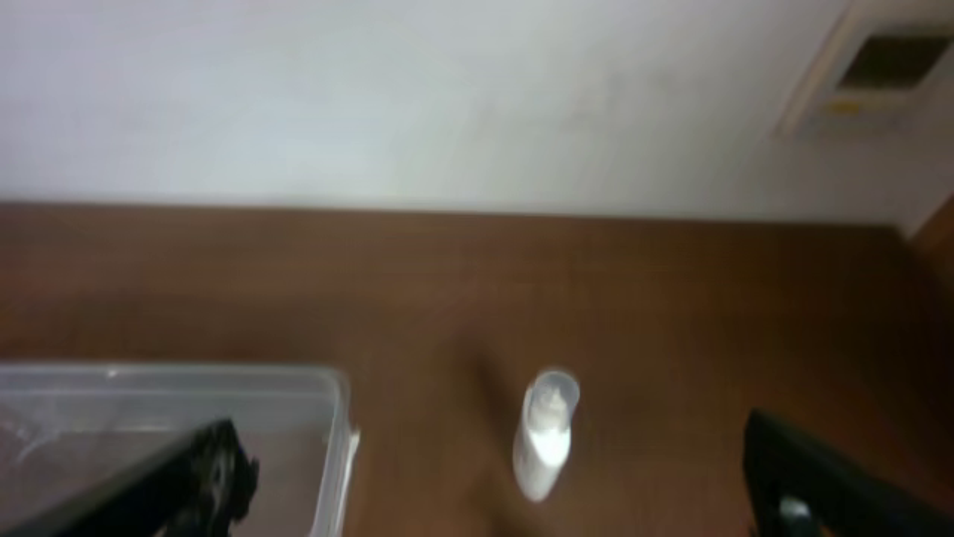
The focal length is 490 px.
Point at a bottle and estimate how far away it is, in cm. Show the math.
Pixel: (541, 445)
Opposite edges: (518, 430), (569, 440)
Span in pixels = √((569 - 518)² + (440 - 430)²) = 52 px
Real span ≈ 3.6 cm
Distance = focal length · real span / span in pixels = 490 · 3.6 / 52 = 33.9 cm
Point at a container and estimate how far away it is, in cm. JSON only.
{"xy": [91, 416], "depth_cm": 42.5}
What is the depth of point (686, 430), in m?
0.444
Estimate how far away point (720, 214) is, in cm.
63.3
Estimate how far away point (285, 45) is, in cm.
47.1
